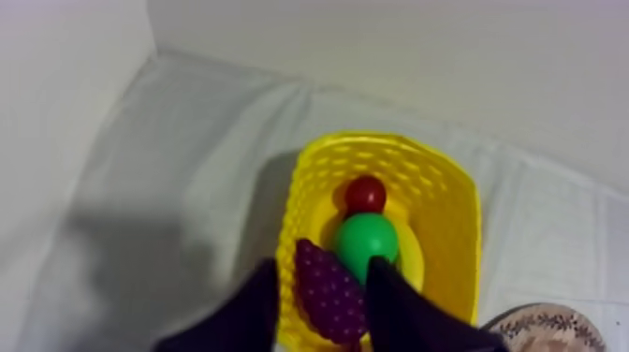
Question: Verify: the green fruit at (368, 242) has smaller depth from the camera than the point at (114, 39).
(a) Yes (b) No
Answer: a

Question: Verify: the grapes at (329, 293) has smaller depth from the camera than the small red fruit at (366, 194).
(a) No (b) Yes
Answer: b

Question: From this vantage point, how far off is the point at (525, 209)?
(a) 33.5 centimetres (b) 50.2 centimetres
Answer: b

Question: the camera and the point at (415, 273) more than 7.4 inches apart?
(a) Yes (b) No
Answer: a

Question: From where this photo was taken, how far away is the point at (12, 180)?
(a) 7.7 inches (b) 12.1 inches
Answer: b

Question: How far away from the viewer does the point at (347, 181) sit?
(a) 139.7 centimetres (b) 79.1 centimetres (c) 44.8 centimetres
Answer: c

